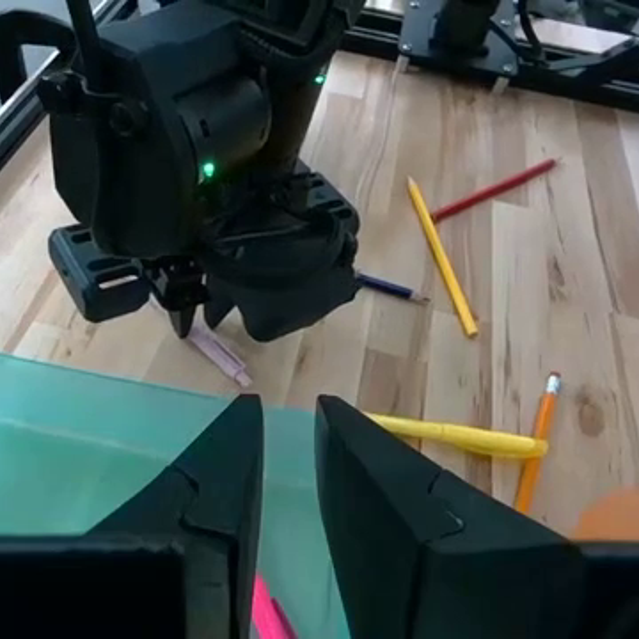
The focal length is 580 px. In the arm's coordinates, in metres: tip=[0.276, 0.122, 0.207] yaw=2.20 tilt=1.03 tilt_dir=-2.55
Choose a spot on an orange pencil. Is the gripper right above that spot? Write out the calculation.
Orange pencil: pixel (531, 471)
Spot straight below the gripper: below the picture
Error right in the picture ≈ 0.176 m
Error up in the picture ≈ 0.094 m
Picture right, in the arm's axes = (cos(yaw), sin(yaw)) = (cos(2.20), sin(2.20)) = (-0.589, 0.808)
Picture up, in the arm's axes = (-sin(yaw), cos(yaw)) = (-0.808, -0.589)
Move = error right × picture right + error up × picture up = 0.176 × (-0.589, 0.808) + 0.094 × (-0.808, -0.589) = (-0.180, 0.087) m
New position = tip + move = (0.276, 0.122) + (-0.180, 0.087) = (0.096, 0.209) m
Length of the move = √((-0.180)² + 0.087²) = 0.200 m
Lined up (within 0.02 m)? 0.200 ≥ 0.02, so no
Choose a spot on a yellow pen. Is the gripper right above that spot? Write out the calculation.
Yellow pen: pixel (487, 442)
Spot straight below the gripper: below the picture
Error right in the picture ≈ 0.147 m
Error up in the picture ≈ 0.107 m
Picture right, in the arm's axes = (cos(yaw), sin(yaw)) = (cos(2.20), sin(2.20)) = (-0.589, 0.808)
Picture up, in the arm's axes = (-sin(yaw), cos(yaw)) = (-0.808, -0.589)
Move = error right × picture right + error up × picture up = 0.147 × (-0.589, 0.808) + 0.107 × (-0.808, -0.589) = (-0.173, 0.056) m
New position = tip + move = (0.276, 0.122) + (-0.173, 0.056) = (0.103, 0.178) m
Length of the move = √((-0.173)² + 0.056²) = 0.182 m
Lined up (within 0.02 m)? 0.182 ≥ 0.02, so no
